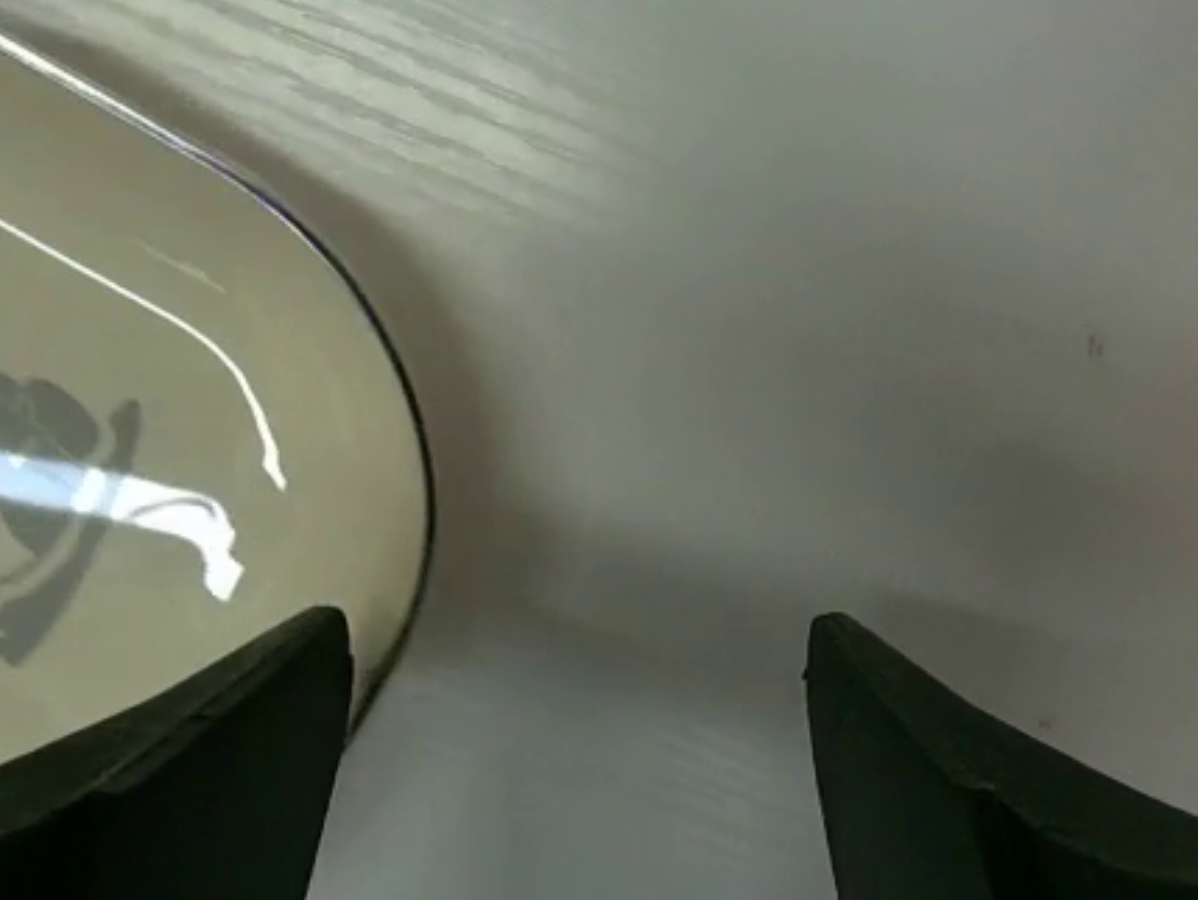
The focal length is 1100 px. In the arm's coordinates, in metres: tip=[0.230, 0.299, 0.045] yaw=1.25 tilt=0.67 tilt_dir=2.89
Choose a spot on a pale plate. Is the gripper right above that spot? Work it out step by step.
Pale plate: pixel (54, 420)
Spot straight below the gripper: (590, 580)
Gap right in the image ≈ -0.084 m
Gap up in the image ≈ 0.026 m
Image right, in the arm's axes = (cos(yaw), sin(yaw)) = (cos(1.25), sin(1.25)) = (0.315, 0.949)
Image up, in the arm's axes = (-sin(yaw), cos(yaw)) = (-0.949, 0.315)
Move = gap right × image right + gap up × image up = -0.084 × (0.315, 0.949) + 0.026 × (-0.949, 0.315) = (-0.051, -0.072) m
Target = tip + move = (0.230, 0.299) + (-0.051, -0.072) = (0.179, 0.227) m
Length of the move = √((-0.051)² + (-0.072)²) = 0.088 m
Lined up (within 0.02 m)? 0.088 ≥ 0.02, so no
